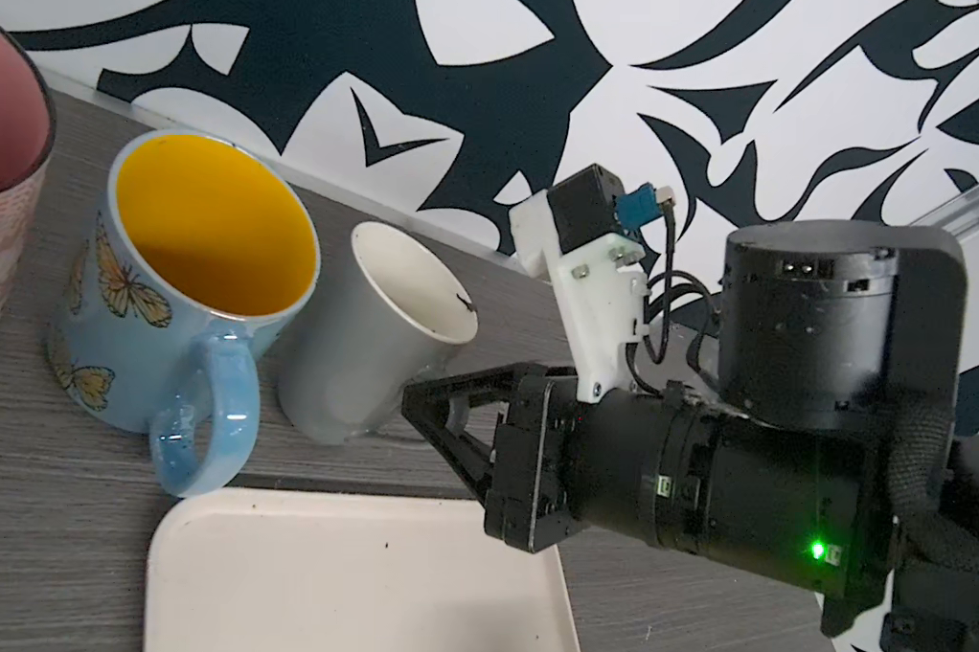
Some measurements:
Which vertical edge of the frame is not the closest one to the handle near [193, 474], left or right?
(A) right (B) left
A
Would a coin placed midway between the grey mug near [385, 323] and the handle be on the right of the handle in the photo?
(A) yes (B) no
A
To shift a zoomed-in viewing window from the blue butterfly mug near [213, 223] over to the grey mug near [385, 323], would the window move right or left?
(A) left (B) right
B
